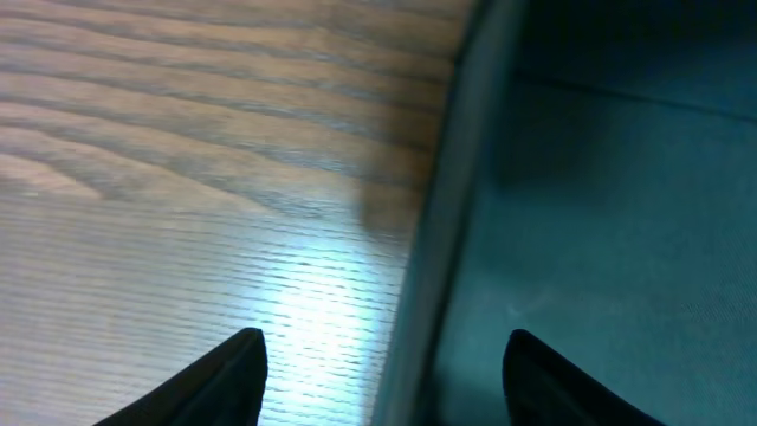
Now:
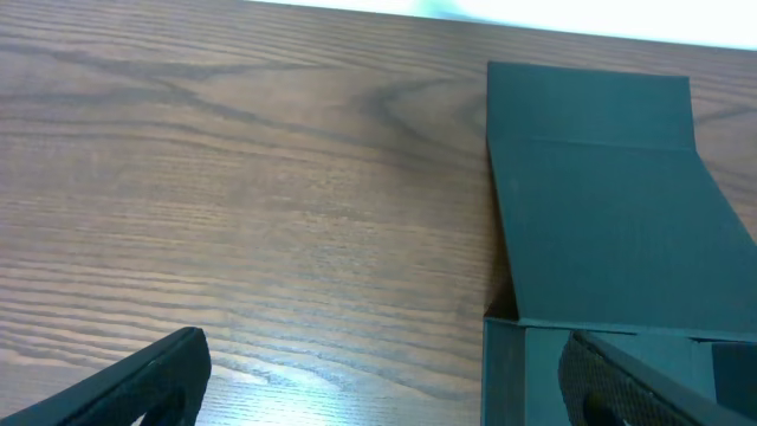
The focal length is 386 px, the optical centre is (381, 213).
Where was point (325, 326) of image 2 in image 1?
[53, 69]
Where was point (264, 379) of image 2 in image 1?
out of view
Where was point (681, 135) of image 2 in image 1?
out of view
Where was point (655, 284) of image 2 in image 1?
out of view
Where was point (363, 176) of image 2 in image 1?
out of view
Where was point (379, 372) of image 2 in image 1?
[169, 163]
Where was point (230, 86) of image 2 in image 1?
out of view
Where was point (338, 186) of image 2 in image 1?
out of view
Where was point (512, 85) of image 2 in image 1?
out of view
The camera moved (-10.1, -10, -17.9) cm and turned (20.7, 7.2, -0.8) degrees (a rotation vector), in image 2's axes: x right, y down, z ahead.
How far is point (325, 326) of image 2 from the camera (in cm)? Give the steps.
Match in image 1: (53, 69)
Lens distortion: small
Corrected for the turn = (53, 69) rotated by (-20.7, -7.2, 0.8) degrees = (-11, 202)
Disparity in x = -11 - 325 = -336 px
Pixels from centre = -11 - 381 = -392 px
Depth = (focal length * move right - pixels from centre * move ahead) / disparity = (386 * (-10.1) - (-392) * (-17.9)) / (-336) = (-3898.6 - 7016.8) / (-336) = -10915.4 / (-336) = 32.5 cm
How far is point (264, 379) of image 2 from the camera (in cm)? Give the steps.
Match in image 1: out of view, so can't triangulate
Estimated depth: about 31.3 cm
